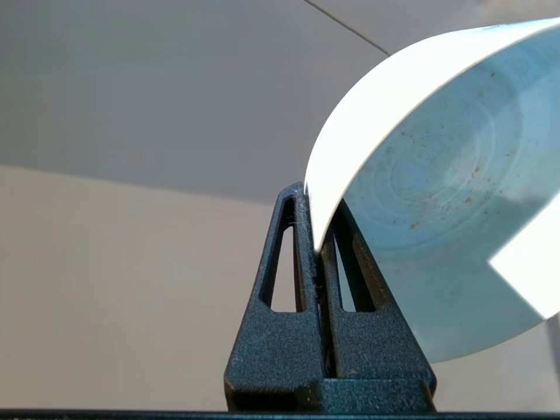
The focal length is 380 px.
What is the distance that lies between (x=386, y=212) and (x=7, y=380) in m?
0.179

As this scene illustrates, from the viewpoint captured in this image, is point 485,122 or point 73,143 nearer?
point 485,122

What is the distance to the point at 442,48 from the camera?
98 millimetres

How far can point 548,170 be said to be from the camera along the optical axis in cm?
15.2

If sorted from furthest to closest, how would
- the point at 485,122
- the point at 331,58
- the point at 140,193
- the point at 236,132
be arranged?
the point at 331,58 > the point at 236,132 > the point at 140,193 > the point at 485,122

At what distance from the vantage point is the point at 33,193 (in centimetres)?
18.4

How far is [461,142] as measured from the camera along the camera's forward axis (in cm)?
15.6

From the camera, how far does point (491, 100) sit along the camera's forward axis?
0.468 ft

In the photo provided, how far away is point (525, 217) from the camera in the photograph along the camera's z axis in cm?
16.3

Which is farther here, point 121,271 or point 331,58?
point 331,58

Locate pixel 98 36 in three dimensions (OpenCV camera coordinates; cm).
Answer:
(-10.8, -10.4, 22.5)

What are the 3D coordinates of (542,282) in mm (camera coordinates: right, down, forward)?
(111, 30, 159)

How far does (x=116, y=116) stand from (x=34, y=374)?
5.50 inches

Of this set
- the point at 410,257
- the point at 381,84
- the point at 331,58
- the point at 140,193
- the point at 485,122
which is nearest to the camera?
the point at 381,84

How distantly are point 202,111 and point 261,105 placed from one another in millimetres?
54

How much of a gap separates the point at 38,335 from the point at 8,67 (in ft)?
0.443

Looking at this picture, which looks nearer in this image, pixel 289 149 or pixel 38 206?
pixel 38 206

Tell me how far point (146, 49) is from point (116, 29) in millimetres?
20

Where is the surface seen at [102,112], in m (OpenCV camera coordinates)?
(-0.101, -0.055, 0.216)

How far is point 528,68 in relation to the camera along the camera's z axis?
126mm

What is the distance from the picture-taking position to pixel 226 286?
234mm

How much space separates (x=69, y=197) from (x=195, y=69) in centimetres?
12.5

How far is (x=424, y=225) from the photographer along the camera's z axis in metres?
0.177
